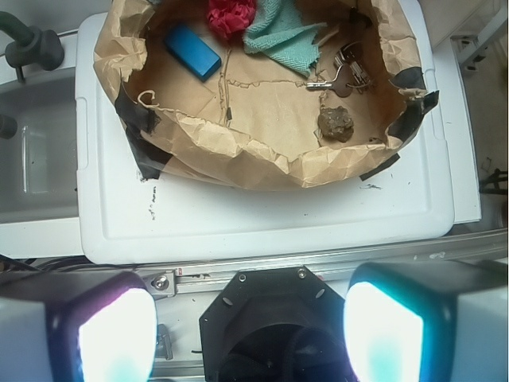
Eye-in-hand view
Query: would the blue block be more than 60 mm across
Answer in JSON.
Result: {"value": false}
Query: How far back from the lens is the basin (mm)? Answer in JSON.
Result: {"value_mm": 305}
Query: Estimate the distance between the camera and the blue block. [mm] Answer in JSON.
Result: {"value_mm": 281}
